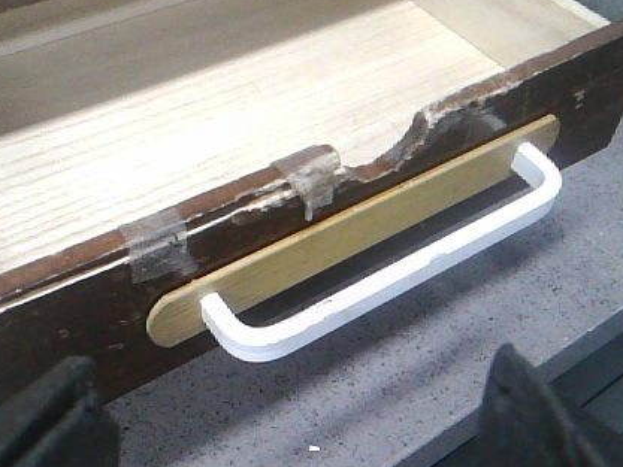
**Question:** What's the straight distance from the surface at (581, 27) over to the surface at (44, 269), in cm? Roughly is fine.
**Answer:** Around 28 cm, point to point.

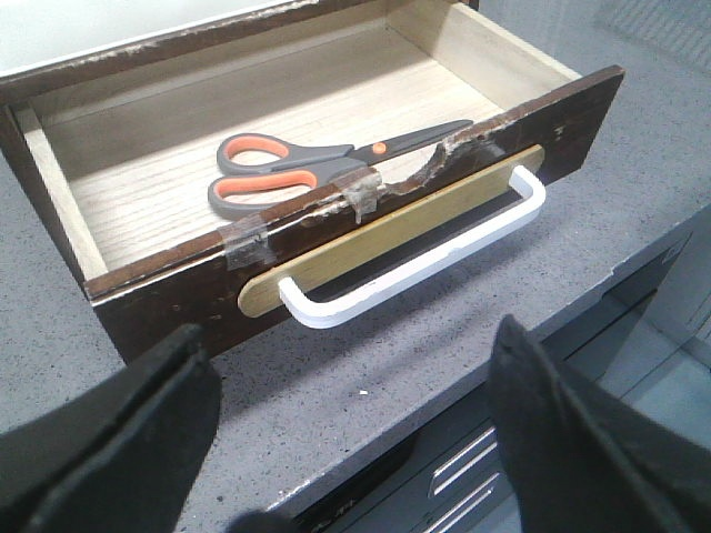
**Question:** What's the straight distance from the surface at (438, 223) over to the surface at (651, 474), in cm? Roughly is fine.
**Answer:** Around 24 cm, point to point.

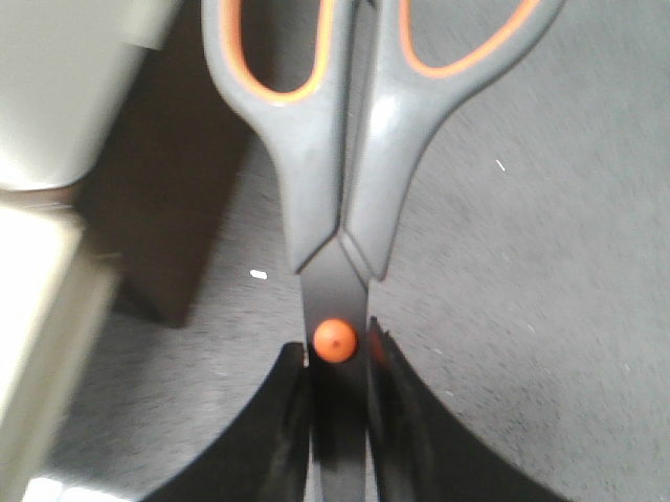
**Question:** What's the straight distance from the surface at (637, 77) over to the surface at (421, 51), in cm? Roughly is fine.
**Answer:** Around 21 cm, point to point.

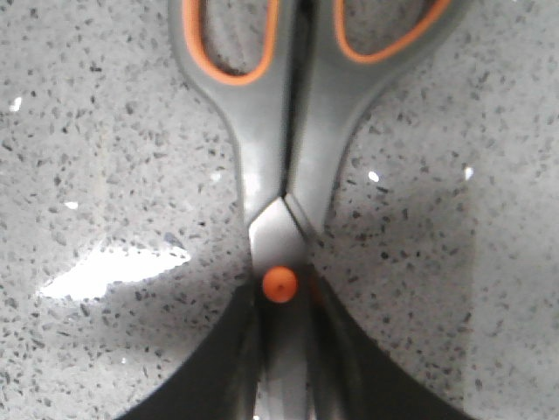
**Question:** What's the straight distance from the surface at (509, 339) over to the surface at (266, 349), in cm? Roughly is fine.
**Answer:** Around 7 cm, point to point.

